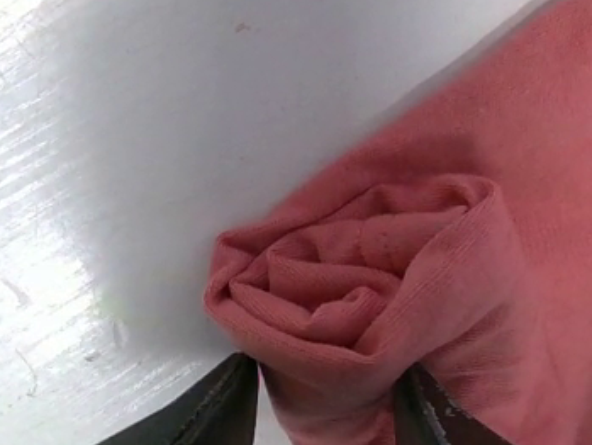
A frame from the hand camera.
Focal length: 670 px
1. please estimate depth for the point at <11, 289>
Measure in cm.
approximately 13.9 cm
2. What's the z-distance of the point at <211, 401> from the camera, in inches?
approximately 4.3 in
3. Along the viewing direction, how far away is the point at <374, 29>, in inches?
approximately 5.1 in
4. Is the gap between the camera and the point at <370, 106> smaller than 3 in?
nope
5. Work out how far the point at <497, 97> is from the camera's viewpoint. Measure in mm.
approximately 135 mm
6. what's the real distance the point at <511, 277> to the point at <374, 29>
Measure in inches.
approximately 2.3 in
